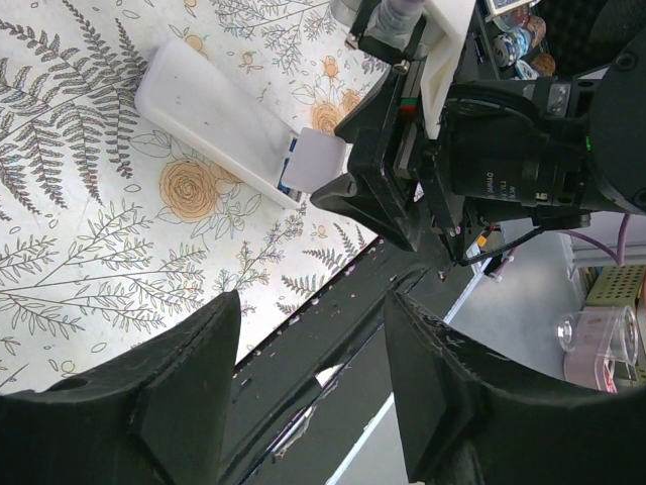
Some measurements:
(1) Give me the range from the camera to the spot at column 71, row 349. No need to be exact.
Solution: 22 cm.
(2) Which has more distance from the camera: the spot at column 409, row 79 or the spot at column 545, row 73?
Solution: The spot at column 545, row 73.
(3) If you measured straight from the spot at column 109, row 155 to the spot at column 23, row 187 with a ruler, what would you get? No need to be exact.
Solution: 5 cm.
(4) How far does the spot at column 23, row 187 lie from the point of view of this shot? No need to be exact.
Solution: 21 cm.
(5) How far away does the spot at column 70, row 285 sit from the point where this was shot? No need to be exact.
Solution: 22 cm.
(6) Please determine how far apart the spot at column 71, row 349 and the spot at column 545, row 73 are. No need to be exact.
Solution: 63 cm.
